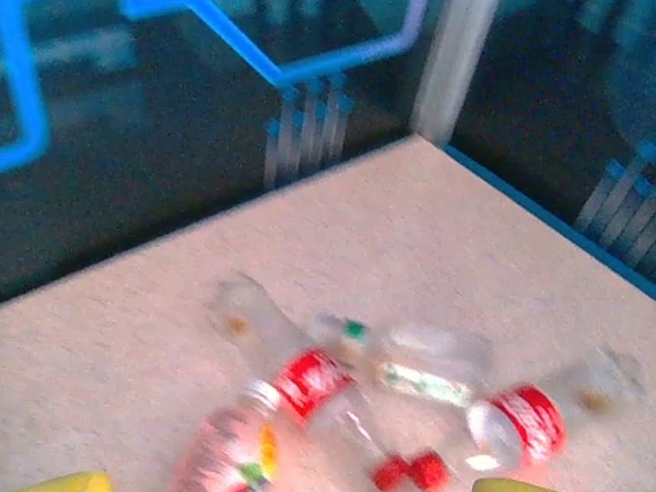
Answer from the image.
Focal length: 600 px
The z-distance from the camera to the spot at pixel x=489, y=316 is 65 cm.
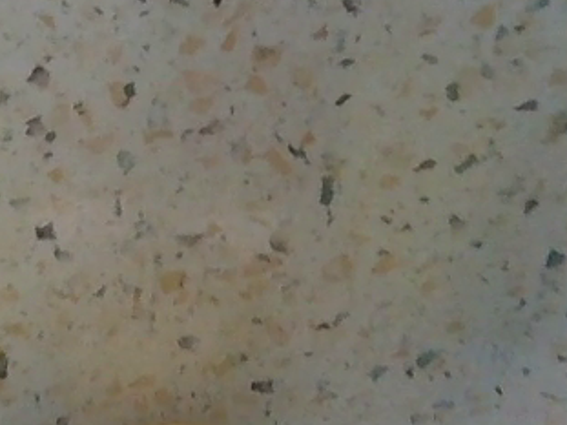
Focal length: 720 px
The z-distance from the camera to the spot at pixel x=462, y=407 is 11 cm.
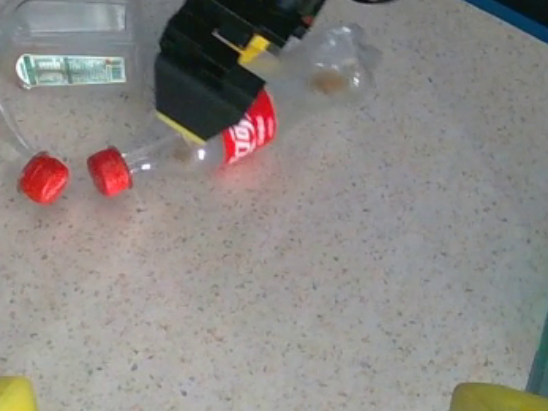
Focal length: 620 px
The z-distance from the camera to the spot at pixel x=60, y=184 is 39 cm.
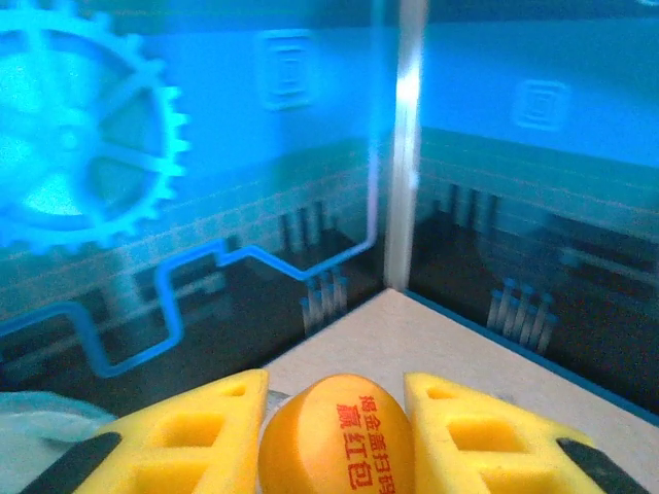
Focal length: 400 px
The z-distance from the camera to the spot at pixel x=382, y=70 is 77 cm.
